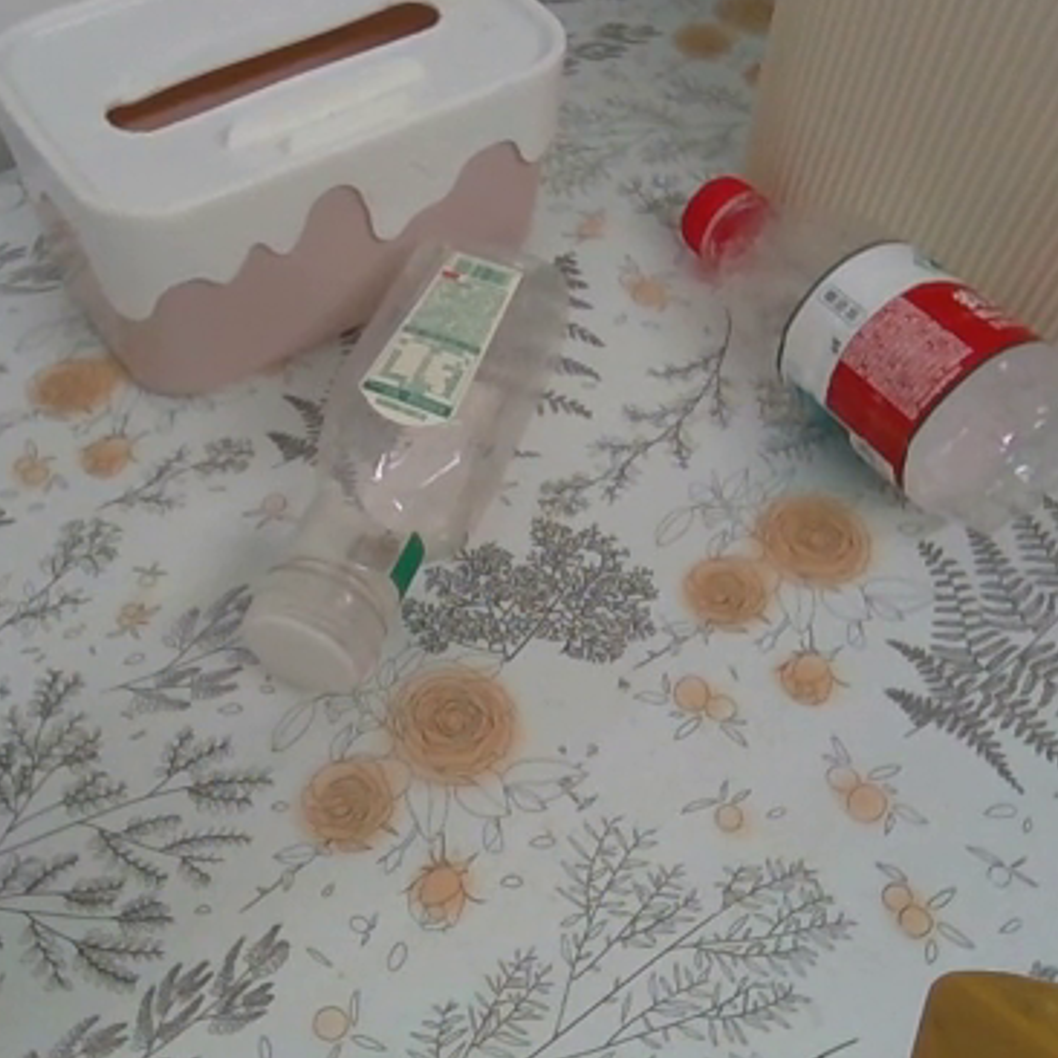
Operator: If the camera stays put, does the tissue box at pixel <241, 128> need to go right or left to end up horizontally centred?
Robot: Right.
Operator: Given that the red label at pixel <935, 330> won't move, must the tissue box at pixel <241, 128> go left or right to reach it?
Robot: Right.
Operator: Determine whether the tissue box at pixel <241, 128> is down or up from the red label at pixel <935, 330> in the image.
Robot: Up.
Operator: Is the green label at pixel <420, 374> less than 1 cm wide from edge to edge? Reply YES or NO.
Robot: NO.
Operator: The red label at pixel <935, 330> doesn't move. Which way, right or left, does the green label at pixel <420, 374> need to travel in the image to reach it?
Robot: Right.
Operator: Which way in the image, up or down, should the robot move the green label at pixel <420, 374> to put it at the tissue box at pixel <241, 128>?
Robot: Up.
